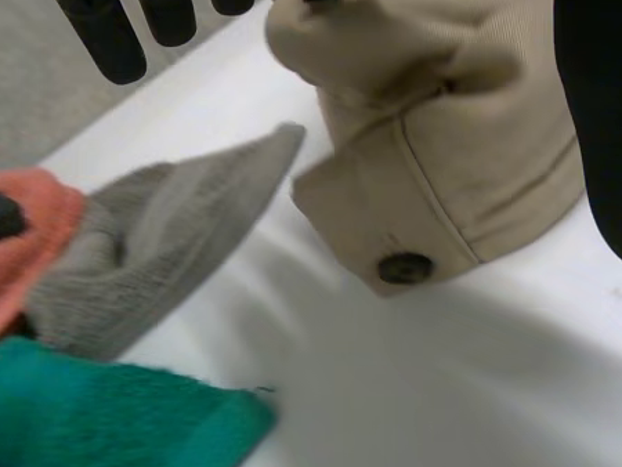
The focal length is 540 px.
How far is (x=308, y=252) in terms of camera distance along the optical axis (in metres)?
0.234

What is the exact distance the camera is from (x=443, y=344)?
0.172 meters

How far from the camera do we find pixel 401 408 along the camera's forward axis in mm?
163

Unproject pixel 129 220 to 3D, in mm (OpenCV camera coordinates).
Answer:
(-108, -8, 328)

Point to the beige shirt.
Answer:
[445,141]

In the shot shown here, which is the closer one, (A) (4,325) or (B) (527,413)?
(B) (527,413)

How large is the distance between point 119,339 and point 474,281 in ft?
0.488

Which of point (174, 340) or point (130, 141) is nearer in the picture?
point (174, 340)

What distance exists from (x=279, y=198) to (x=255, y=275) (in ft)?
0.172

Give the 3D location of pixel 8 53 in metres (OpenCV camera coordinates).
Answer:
(-0.318, -0.191, 0.572)

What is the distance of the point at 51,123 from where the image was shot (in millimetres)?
616

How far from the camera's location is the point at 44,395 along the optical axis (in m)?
0.204

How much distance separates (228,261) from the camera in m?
0.255

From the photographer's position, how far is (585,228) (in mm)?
177

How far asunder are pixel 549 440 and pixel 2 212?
0.870ft

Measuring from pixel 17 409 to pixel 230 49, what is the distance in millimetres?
448

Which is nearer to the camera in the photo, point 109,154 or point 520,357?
point 520,357

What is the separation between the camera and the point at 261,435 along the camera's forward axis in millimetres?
176
